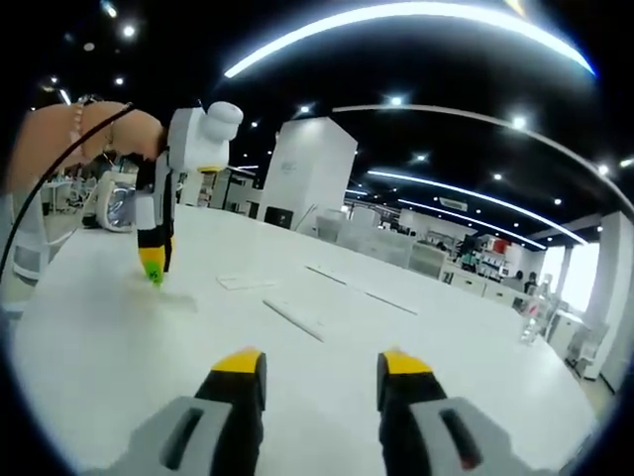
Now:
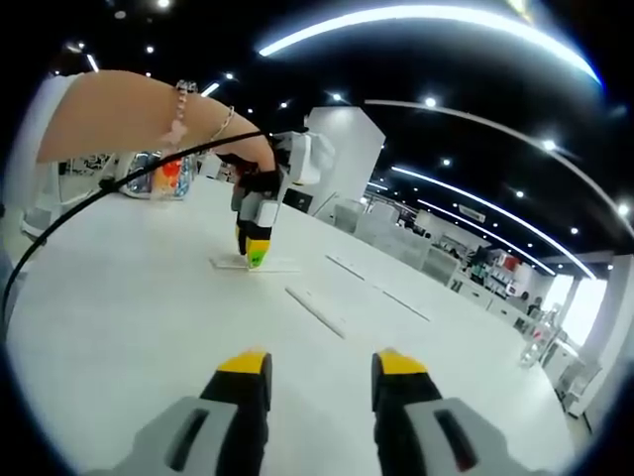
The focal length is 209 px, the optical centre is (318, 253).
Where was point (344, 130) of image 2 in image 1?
[316, 141]
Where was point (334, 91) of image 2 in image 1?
[302, 104]
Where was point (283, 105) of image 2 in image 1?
[254, 124]
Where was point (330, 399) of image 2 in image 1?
[307, 401]
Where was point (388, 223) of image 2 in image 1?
[370, 227]
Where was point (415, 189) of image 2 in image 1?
[394, 190]
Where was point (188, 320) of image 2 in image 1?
[168, 337]
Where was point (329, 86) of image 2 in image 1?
[297, 99]
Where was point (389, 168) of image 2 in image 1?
[365, 172]
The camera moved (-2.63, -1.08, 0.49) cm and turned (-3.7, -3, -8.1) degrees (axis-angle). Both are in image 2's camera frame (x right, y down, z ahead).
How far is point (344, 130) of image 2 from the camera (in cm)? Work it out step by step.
Match in image 1: (316, 141)
Lens distortion: too large to triangulate
Estimated depth ~ 265.4 cm
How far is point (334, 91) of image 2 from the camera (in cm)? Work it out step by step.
Match in image 1: (302, 104)
Lens distortion: too large to triangulate
Estimated depth ~ 262.3 cm
